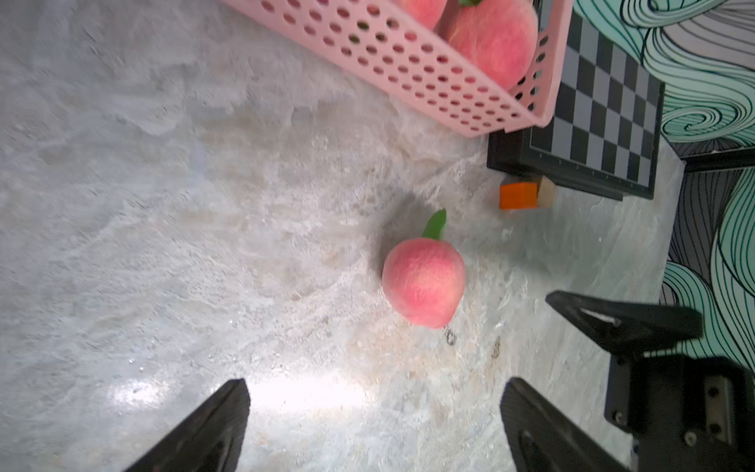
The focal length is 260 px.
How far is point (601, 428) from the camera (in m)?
0.506
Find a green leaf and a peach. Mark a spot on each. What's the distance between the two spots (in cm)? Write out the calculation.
Green leaf: pixel (436, 222), depth ≈ 28.7 cm
Peach: pixel (423, 269), depth ≈ 22.3 cm
Difference in the image plane ≈ 5.0 cm
Depth difference = 28.7 - 22.3 = 6.4 cm
Straight-line distance = √(difference in the image plane² + depth difference²) = √(5.0² + 6.4²) = 8.1 cm
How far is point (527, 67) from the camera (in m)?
0.240
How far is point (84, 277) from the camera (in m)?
0.174
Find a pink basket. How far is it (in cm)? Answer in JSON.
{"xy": [363, 35], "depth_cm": 19.2}
